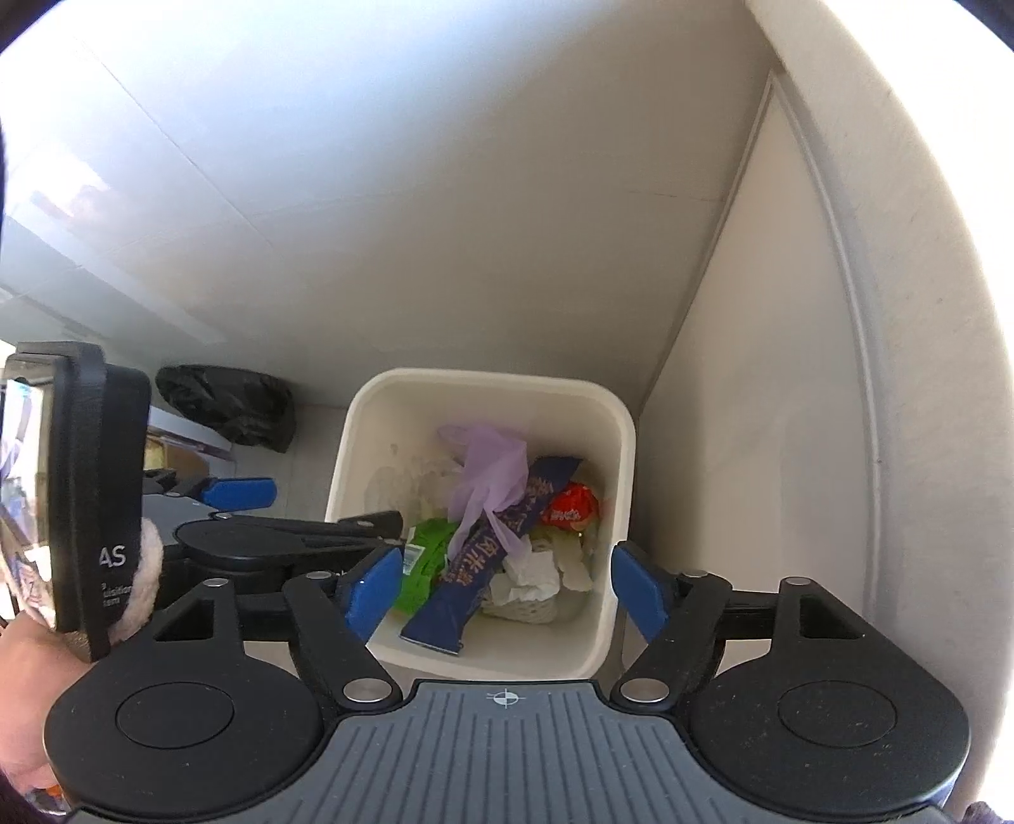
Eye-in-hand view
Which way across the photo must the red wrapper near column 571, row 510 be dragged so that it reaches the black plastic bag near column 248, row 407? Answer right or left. left
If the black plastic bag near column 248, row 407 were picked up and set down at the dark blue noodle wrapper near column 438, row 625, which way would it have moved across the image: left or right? right
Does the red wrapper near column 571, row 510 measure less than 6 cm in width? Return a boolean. true
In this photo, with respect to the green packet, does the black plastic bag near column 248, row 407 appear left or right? left
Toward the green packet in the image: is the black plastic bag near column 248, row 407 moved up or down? down
